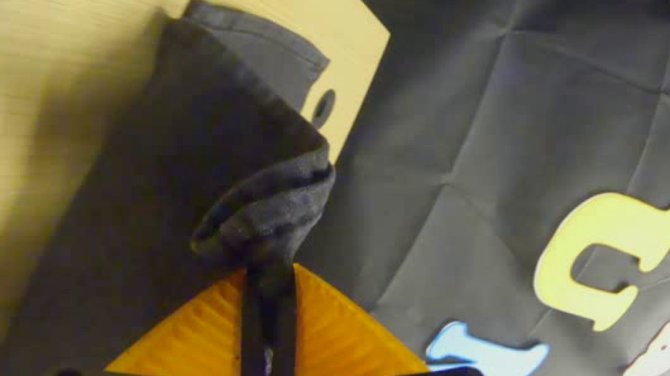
Judging from the image, how far is point (x=615, y=27) from point (x=127, y=1) (cm)? Leave out the unit. Answer: 106.0
I need to know which is nearer the camera, point (x=164, y=46) or point (x=127, y=1). Answer: point (x=127, y=1)
Distance of point (x=453, y=47) relative to point (x=255, y=309) (cm)? Leave out the unit. Answer: 87.6
